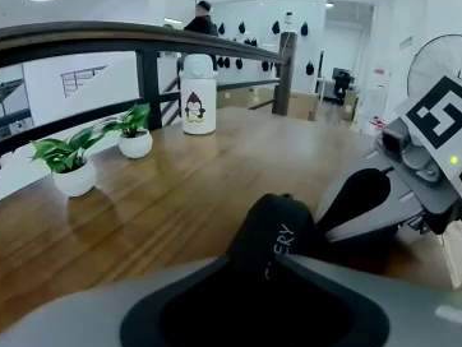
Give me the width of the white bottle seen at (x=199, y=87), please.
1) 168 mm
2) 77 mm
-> 2)
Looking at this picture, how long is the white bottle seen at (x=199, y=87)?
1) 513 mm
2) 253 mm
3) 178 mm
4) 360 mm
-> 3)
